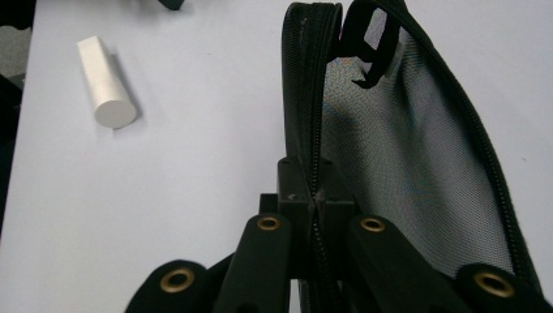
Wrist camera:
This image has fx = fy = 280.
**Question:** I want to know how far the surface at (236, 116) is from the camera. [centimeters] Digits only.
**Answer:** 21.3

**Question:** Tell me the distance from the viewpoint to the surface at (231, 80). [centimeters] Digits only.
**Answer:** 23.0

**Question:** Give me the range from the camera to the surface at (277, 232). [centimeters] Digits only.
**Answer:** 6.7

